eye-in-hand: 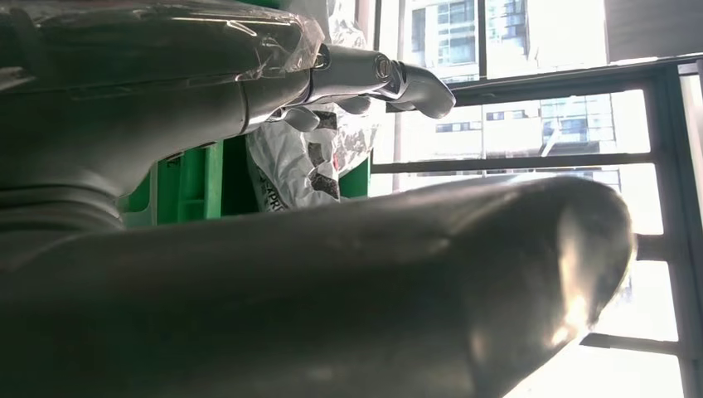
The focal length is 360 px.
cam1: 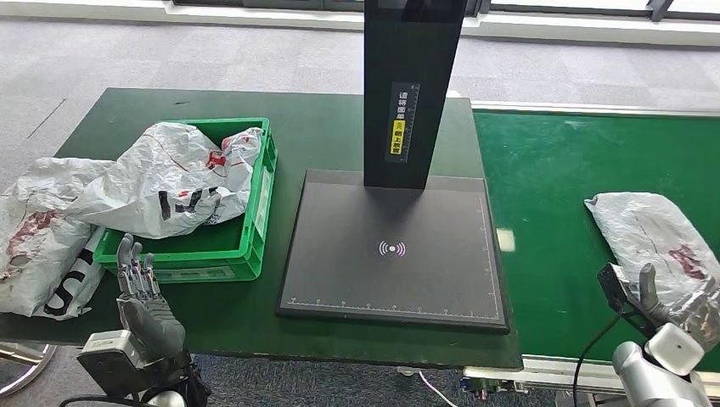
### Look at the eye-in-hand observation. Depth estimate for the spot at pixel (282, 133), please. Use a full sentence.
The depth of the spot at pixel (282, 133) is 28.5 cm.

